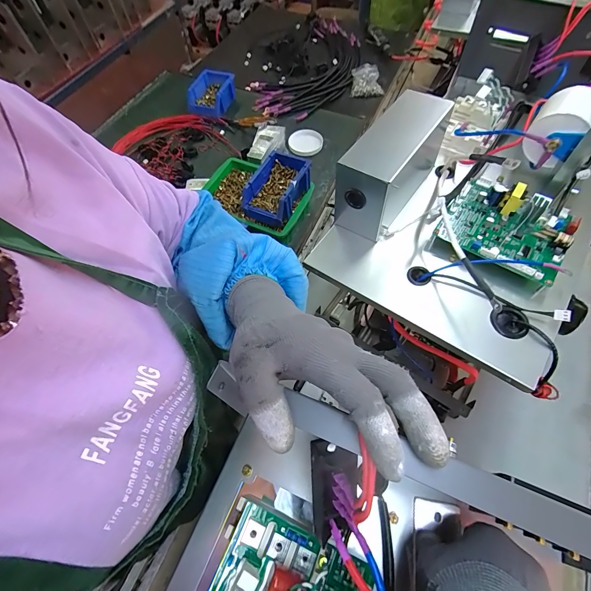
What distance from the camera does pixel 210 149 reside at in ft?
3.02

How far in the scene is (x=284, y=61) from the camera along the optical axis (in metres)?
1.14

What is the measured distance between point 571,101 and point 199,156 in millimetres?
836

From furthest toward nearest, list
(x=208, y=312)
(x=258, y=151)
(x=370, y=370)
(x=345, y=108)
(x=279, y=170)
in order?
1. (x=345, y=108)
2. (x=258, y=151)
3. (x=279, y=170)
4. (x=208, y=312)
5. (x=370, y=370)

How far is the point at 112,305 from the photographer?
21.2 cm

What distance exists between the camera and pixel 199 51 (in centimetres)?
229.2

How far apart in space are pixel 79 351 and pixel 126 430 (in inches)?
2.55

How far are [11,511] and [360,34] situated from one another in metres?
1.61

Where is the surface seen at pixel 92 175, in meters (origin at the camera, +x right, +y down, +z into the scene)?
(-0.136, -0.080, 0.219)

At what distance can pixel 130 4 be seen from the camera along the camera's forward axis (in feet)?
5.65

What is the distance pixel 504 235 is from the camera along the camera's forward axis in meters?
0.42

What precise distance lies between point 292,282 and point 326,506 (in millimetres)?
181

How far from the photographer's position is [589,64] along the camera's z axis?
452 mm

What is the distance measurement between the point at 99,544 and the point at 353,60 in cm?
141.0

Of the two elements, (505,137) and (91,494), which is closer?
(91,494)

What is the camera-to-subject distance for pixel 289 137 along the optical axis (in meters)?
0.94

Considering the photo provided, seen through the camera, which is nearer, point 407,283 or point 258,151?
point 407,283

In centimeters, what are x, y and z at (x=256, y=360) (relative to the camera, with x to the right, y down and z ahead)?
(-2.4, 4.0, 20.0)

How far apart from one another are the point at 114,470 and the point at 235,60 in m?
1.42

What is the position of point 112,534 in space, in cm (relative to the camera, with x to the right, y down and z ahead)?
(-10.7, 14.1, 19.5)

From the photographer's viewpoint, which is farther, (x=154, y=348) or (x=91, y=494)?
(x=154, y=348)

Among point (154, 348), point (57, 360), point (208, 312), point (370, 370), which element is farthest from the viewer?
point (208, 312)

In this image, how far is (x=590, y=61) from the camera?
44.6cm
